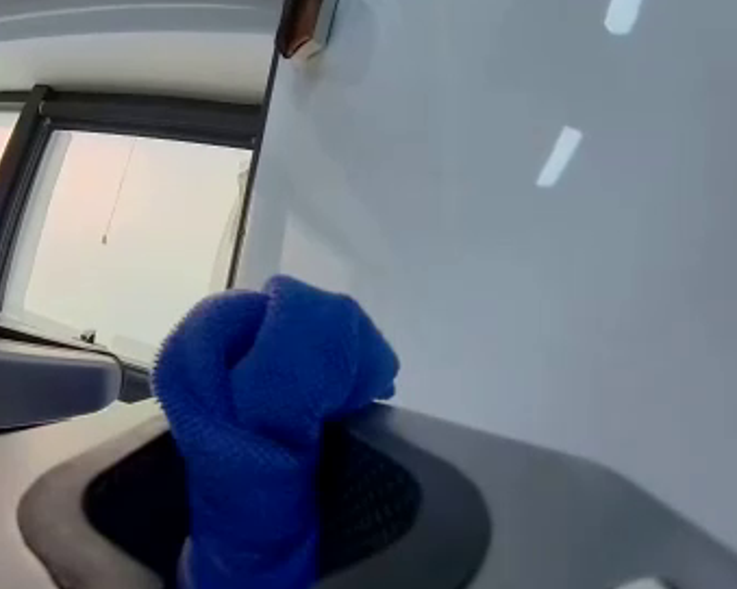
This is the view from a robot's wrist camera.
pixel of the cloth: [264, 403]
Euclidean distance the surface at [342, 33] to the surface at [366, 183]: 0.200 m
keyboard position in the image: not in frame
